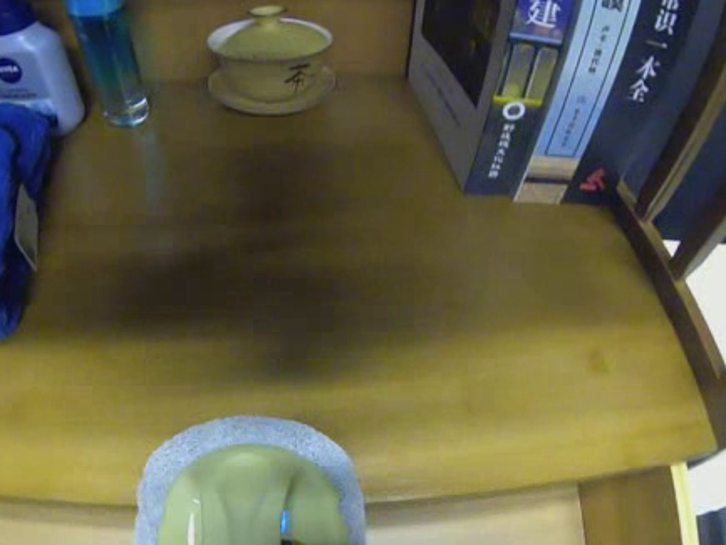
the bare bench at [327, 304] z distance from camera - 28.1 cm
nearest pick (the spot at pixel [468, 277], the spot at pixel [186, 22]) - the spot at pixel [468, 277]
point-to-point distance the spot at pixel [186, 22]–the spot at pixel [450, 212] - 25.9 cm
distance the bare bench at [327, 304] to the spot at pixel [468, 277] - 8.2 cm
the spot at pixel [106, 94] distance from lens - 34.3 cm
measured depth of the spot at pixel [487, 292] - 29.8 cm
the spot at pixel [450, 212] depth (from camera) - 33.8 cm
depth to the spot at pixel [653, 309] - 30.5 cm
